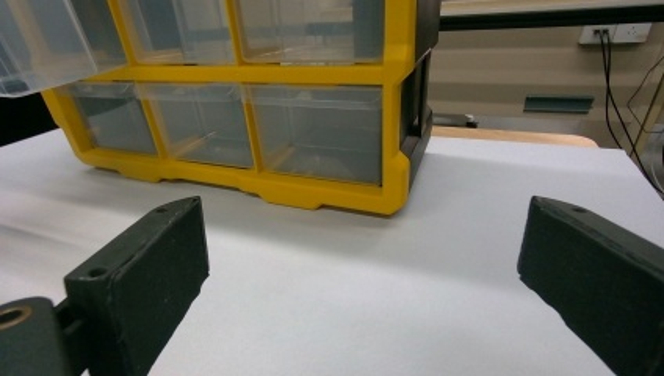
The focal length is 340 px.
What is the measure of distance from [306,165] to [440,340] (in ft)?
0.571

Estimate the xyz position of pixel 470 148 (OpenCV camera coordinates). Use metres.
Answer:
(0.162, -0.047, 0.392)

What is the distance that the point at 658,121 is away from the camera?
1190mm

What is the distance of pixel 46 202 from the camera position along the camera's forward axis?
1.127 feet

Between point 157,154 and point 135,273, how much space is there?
1.099 feet

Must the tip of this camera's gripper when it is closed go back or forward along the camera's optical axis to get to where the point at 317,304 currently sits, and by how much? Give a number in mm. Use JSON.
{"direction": "forward", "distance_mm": 92}

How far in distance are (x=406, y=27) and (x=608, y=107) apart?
140.4 centimetres

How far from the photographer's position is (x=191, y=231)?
0.087m

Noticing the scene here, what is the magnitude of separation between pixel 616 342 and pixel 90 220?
36.6 cm

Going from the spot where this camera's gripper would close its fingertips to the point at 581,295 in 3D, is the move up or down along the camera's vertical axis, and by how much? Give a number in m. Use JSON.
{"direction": "down", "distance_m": 0.017}

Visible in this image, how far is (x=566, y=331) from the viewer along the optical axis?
0.176 metres

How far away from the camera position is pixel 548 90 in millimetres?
1260

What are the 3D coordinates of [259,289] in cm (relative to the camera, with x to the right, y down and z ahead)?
(-4.6, 6.5, 21.9)

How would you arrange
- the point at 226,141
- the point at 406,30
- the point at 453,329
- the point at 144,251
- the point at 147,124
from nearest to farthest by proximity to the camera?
the point at 144,251 < the point at 453,329 < the point at 406,30 < the point at 226,141 < the point at 147,124

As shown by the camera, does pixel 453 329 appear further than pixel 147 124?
No

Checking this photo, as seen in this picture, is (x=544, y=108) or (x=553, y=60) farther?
(x=544, y=108)

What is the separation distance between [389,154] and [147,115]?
24.1 centimetres

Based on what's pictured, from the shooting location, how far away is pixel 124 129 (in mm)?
367

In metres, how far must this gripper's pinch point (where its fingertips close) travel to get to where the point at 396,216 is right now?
0.174

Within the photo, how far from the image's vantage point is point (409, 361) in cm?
16.8

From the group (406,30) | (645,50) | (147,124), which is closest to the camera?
(406,30)

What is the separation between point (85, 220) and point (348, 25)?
28.5cm

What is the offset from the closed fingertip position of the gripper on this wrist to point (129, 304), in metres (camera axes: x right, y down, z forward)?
(-0.047, 0.014, -0.049)

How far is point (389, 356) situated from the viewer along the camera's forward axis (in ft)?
0.561

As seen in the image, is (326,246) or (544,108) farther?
(544,108)

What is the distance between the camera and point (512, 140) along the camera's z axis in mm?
462

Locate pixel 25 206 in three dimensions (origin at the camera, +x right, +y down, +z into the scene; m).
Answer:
(-0.307, 0.017, 0.340)
